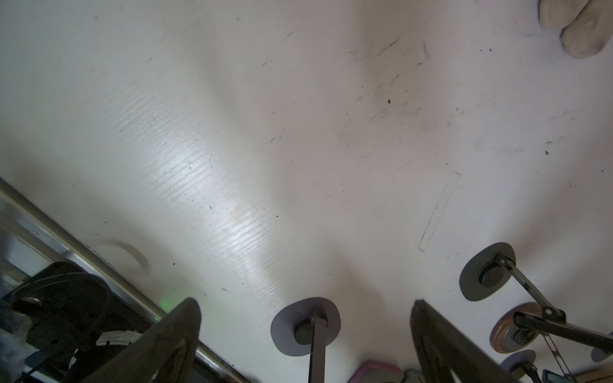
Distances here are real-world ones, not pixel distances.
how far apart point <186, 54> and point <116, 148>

83 mm

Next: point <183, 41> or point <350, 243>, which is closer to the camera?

point <183, 41>

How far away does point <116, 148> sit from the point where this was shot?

156 mm

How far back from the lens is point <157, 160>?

164 mm

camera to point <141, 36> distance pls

139 mm

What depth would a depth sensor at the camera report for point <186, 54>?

146 mm

